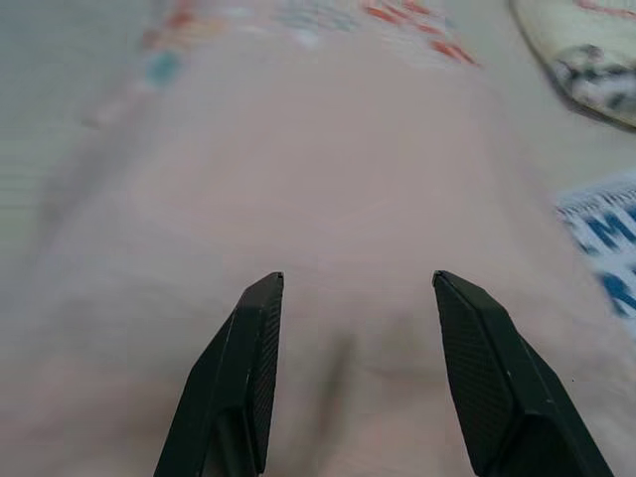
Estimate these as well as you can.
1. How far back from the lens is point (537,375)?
Depth: 7.1 centimetres.
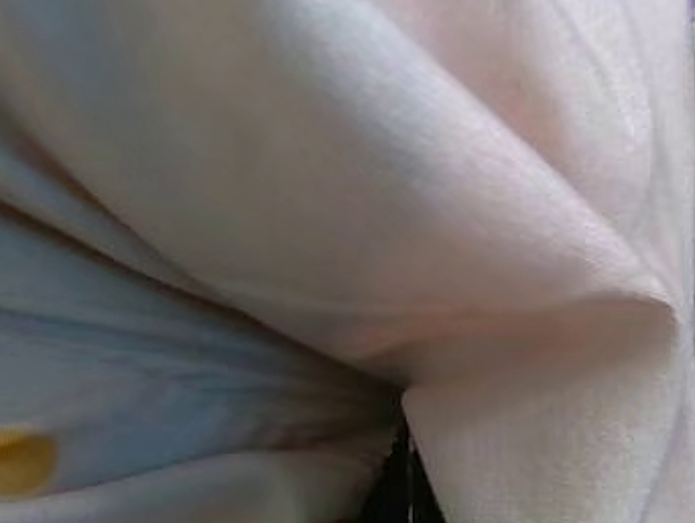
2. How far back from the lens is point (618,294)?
Depth: 6.8 centimetres.
